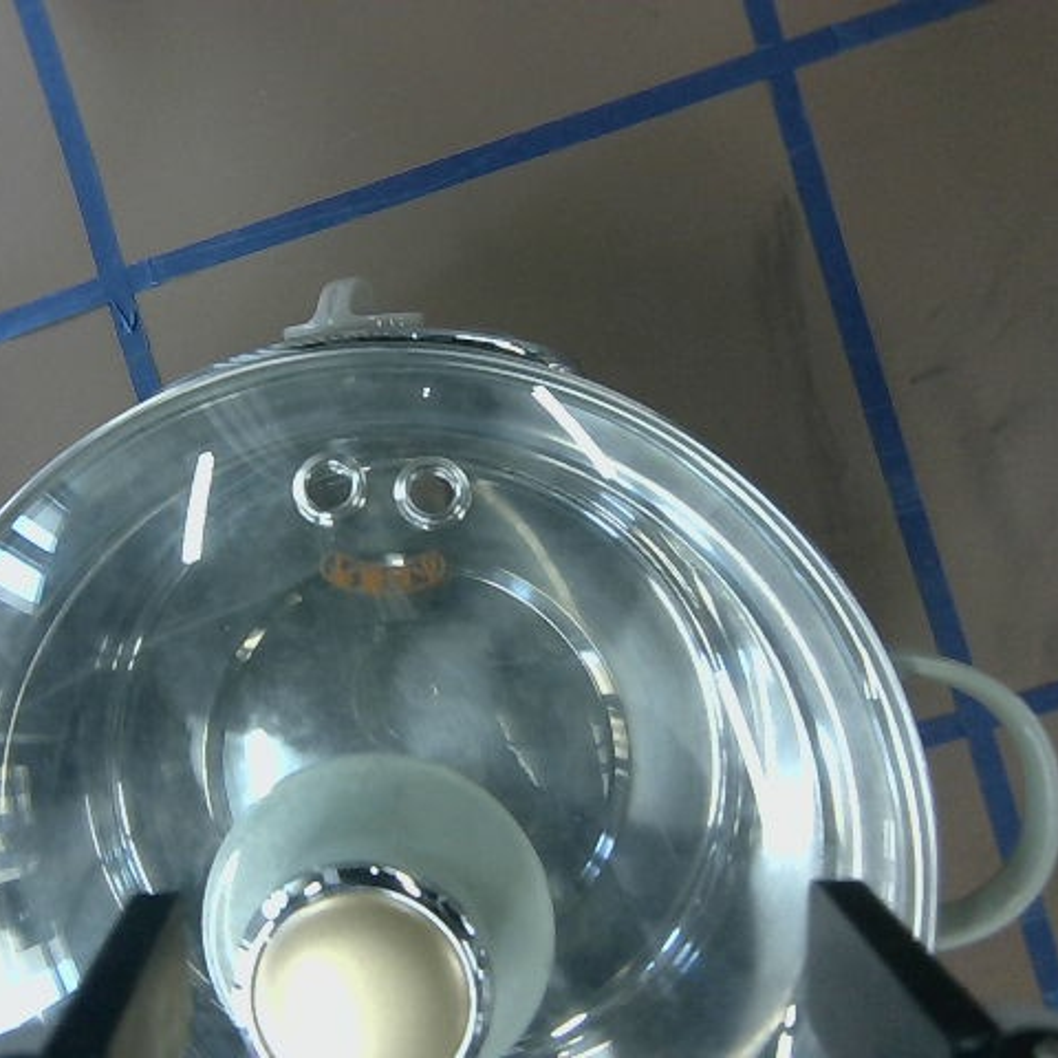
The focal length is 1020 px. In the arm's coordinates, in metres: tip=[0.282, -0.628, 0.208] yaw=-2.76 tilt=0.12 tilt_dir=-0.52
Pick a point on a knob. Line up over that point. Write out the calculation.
Knob: pixel (366, 979)
Where the gripper would land: (491, 846)
Gap right in the picture ≈ -0.020 m
Gap up in the picture ≈ -0.015 m
Picture right, in the arm's axes = (cos(yaw), sin(yaw)) = (cos(-2.76), sin(-2.76)) = (-0.928, -0.372)
Picture up, in the arm's axes = (-sin(yaw), cos(yaw)) = (0.372, -0.928)
Move = gap right × picture right + gap up × picture up = -0.020 × (-0.928, -0.372) + (-0.015) × (0.372, -0.928) = (0.013, 0.021) m
Target = tip + move = (0.282, -0.628) + (0.013, 0.021) = (0.295, -0.607) m
Distance to move = √(0.013² + 0.021²) = 0.025 m
Lined up before the move (within 0.02 m)? 0.025 ≥ 0.02, so no
